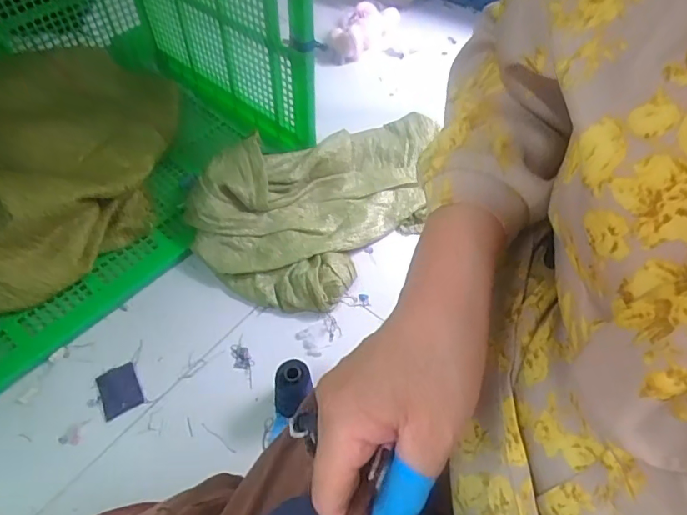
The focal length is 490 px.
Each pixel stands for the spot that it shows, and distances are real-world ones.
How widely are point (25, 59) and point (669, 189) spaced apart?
3.749 ft

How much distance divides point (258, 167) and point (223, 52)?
0.30 meters

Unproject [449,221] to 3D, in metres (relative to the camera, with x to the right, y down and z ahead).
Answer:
(0.059, -0.020, 0.273)

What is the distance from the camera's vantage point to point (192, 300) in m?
0.91

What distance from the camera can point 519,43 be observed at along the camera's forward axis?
270mm

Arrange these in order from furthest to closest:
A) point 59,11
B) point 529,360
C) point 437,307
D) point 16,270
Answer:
point 59,11, point 16,270, point 529,360, point 437,307

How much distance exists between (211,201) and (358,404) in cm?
76.5

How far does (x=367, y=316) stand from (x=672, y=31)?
2.444 ft

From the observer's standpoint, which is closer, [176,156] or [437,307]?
[437,307]

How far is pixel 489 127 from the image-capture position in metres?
0.29

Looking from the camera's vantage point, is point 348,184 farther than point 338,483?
Yes

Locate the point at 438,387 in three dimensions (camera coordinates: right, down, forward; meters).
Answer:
(0.043, 0.058, 0.219)

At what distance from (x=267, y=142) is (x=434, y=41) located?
0.69 metres

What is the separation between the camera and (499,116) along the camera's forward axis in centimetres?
29.0

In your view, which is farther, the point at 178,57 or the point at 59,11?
the point at 178,57

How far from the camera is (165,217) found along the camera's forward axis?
996mm

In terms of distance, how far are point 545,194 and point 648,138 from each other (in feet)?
0.35

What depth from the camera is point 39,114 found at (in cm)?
93.2

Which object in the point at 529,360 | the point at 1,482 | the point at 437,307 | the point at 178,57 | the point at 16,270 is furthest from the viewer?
the point at 178,57

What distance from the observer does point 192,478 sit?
716 mm

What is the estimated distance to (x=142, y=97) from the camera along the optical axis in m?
1.12

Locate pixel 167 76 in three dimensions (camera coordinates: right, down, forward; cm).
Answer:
(-45.6, -47.2, 127.5)

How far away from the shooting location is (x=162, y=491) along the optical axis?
2.326 ft
